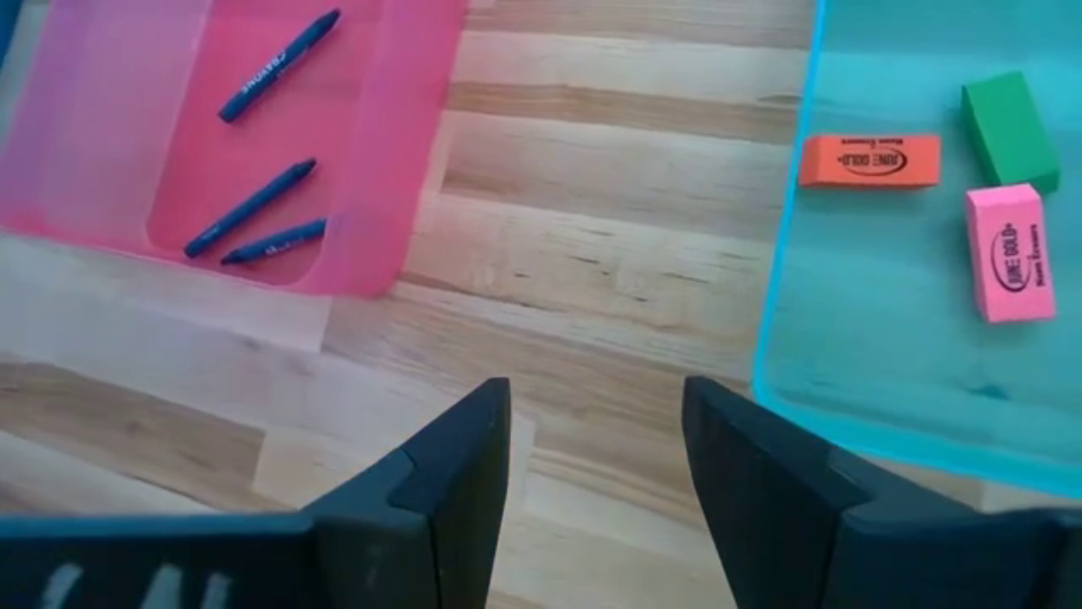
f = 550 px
From where the picture was taken, the blue crayon @ x=295, y=175 is about 11.4 inches away.
From the lens, the teal bin @ x=937, y=389 is about 8.2 inches away.
Lengthwise, the pink eraser comes in at around 2.0 inches.
